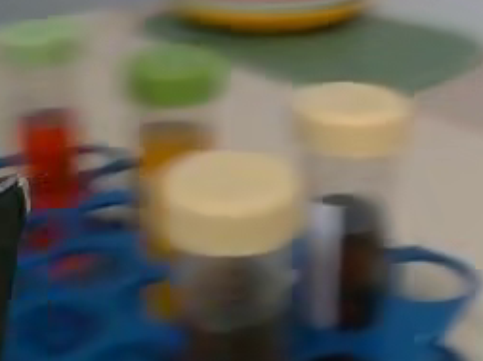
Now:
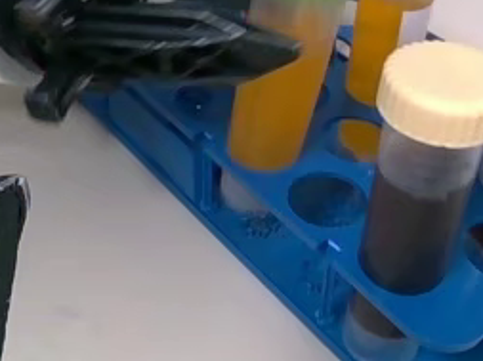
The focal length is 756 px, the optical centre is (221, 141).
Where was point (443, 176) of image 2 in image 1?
[251, 297]
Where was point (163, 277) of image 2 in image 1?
out of view
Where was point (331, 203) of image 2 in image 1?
out of view
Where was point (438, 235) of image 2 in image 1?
out of view
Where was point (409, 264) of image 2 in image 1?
out of view
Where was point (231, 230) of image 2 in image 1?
out of view
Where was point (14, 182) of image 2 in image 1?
on the gripper
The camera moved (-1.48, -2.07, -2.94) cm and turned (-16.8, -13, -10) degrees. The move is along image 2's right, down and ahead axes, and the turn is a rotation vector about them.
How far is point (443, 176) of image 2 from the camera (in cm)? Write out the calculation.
In image 1: (251, 297)
Lens distortion: small
Corrected for the turn = (251, 297) rotated by (16.8, 13, 10) degrees = (417, 93)
Disparity in y = 93 - 176 = -83 px
Pixels from centre = 93 - 141 = -48 px
Depth = (focal length * move down - pixels from centre * move ahead) / disparity = (756 * (-2.07) - (-48) * (-2.94)) / (-83) = (-1564.92 - 141.12) / (-83) = -1706.04 / (-83) = 20.6 cm
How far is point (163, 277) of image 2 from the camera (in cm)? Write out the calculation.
In image 1: out of view, so can't triangulate
Depth by eye ~ 29.0 cm
